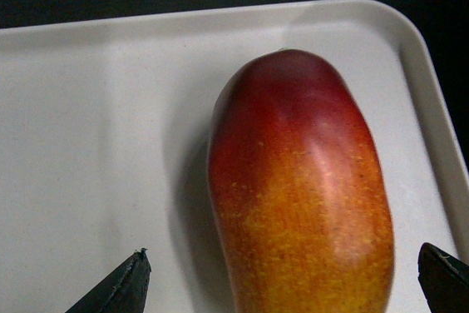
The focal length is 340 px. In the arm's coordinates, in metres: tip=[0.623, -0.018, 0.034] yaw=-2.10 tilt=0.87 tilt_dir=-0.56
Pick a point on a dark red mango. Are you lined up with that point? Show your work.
Dark red mango: pixel (303, 214)
Going straight down, the gripper lands at: (282, 255)
Error right in the image ~ 0.005 m
Error up in the image ~ 0.010 m
Image right, in the arm's axes = (cos(yaw), sin(yaw)) = (cos(-2.10), sin(-2.10)) = (-0.505, -0.863)
Image up, in the arm's axes = (-sin(yaw), cos(yaw)) = (0.863, -0.505)
Move = error right * image right + error up * image up = 0.005 * (-0.505, -0.863) + 0.010 * (0.863, -0.505) = (0.006, -0.009) m
Goal = tip + move = (0.623, -0.018) + (0.006, -0.009) = (0.629, -0.027) m
Distance to move = sqrt(0.006**2 + (-0.009)**2) = 0.011 m
Lined up (within 0.02 m)? 0.011 < 0.02, so yes
